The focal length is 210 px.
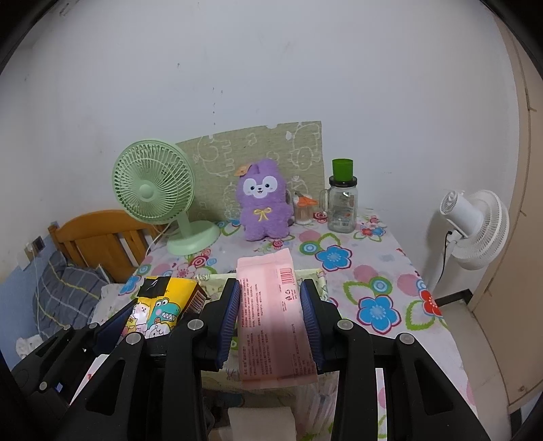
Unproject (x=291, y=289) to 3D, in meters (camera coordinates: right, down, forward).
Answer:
(0.012, 0.034, 0.119)

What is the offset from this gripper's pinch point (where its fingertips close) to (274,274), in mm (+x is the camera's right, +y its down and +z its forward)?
(2, -10, 1)

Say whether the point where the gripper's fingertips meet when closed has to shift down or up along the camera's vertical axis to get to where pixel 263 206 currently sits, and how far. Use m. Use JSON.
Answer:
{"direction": "up", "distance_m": 0.103}

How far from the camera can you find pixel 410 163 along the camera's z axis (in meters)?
0.55

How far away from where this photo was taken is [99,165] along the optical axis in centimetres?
58.7

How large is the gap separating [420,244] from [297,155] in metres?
0.62

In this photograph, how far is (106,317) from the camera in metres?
0.35

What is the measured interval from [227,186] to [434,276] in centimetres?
83.9

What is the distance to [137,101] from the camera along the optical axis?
480 mm

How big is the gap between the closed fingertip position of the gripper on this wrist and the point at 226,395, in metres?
0.22

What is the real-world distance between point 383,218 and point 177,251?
67.1 cm

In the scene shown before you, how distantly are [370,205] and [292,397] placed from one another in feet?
1.98

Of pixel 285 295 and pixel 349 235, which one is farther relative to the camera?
pixel 349 235

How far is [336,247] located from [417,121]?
0.50 metres

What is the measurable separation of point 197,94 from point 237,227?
42.8 centimetres

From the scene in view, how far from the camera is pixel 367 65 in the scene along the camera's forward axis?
40.9 centimetres

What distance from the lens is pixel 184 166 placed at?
0.42m

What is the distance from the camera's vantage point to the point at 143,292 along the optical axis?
124 mm

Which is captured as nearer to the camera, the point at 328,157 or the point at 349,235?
the point at 349,235

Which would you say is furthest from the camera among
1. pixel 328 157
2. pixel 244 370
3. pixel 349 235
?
pixel 328 157

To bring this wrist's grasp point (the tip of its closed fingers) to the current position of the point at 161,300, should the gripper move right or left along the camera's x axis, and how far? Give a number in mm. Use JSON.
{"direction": "left", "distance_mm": 69}

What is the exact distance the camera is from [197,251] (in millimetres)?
547

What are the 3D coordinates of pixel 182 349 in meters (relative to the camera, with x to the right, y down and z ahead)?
(-0.031, 0.042, 0.062)

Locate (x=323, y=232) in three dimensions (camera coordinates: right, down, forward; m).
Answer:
(0.142, -0.001, 0.546)

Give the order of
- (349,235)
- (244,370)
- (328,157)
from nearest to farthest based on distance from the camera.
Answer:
(244,370), (349,235), (328,157)

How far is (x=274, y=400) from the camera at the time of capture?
20.9 cm
